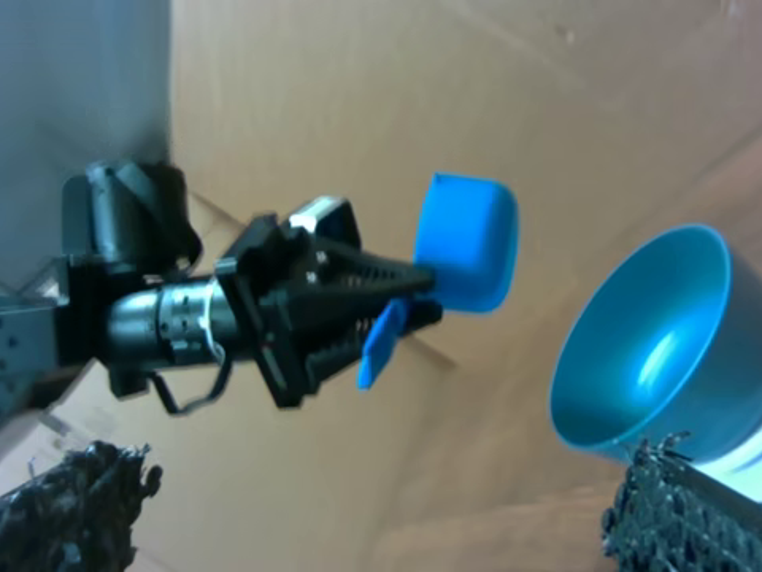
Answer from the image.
- How wide is the teal bowl, so I know how far to open the claw?
- 15.0 centimeters
- Of the blue scoop at pixel (465,239) and the teal bowl, which has the smaller depth?
- the blue scoop
- What is the true 3D distance from the teal bowl at pixel (673,356) to the blue scoop at pixel (465,239)?
- 19.9 centimeters
